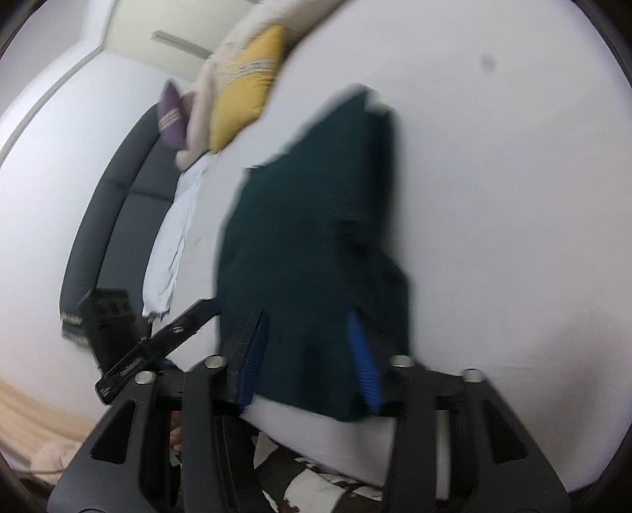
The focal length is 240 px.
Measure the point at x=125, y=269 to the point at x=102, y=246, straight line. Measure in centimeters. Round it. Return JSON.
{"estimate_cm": 26}
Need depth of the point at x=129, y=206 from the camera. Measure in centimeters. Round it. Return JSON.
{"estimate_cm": 144}
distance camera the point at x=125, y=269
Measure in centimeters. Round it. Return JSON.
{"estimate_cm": 138}
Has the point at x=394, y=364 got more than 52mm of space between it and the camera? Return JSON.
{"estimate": true}
